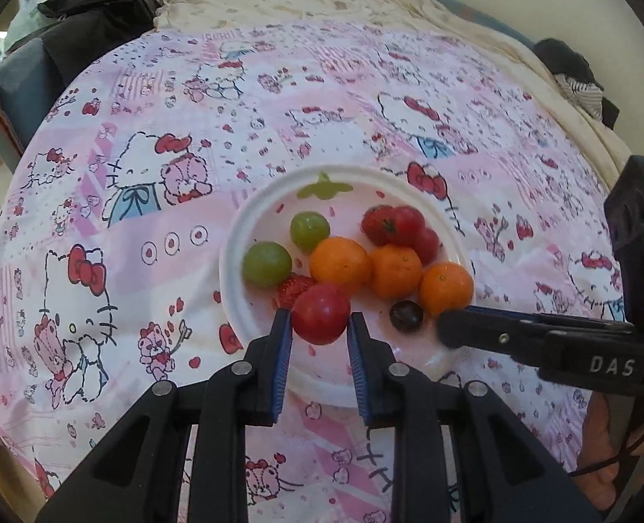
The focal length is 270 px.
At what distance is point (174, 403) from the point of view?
2.40 inches

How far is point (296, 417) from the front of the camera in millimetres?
150

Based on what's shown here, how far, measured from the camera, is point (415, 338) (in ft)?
0.623

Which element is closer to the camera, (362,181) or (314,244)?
(314,244)

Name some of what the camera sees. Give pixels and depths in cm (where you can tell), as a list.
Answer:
- dark grape (406, 315): 18.6 cm
- white plate (238, 242): 18.3 cm
- cream blanket (359, 1)
- strawberry (291, 287): 17.0 cm
- bedspread (186, 105): 25.6 cm
- red tomato (321, 313): 11.5 cm

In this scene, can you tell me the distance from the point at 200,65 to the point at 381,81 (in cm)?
29.6

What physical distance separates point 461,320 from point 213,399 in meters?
0.122

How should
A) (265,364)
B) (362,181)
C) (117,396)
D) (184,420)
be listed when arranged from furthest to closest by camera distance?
(362,181) > (117,396) > (265,364) > (184,420)

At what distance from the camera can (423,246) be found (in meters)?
0.200

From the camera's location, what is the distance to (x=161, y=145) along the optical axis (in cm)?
22.2

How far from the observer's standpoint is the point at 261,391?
0.072m

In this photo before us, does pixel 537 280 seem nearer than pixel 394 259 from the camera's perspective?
No

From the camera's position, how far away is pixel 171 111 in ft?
0.807

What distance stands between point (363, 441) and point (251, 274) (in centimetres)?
14.0

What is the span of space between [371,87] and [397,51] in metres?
0.236

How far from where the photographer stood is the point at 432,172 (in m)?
0.244

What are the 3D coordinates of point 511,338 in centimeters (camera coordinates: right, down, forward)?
(8.8, 3.7, 9.6)

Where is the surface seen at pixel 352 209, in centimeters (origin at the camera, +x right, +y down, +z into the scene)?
(2.7, -4.7, 23.5)
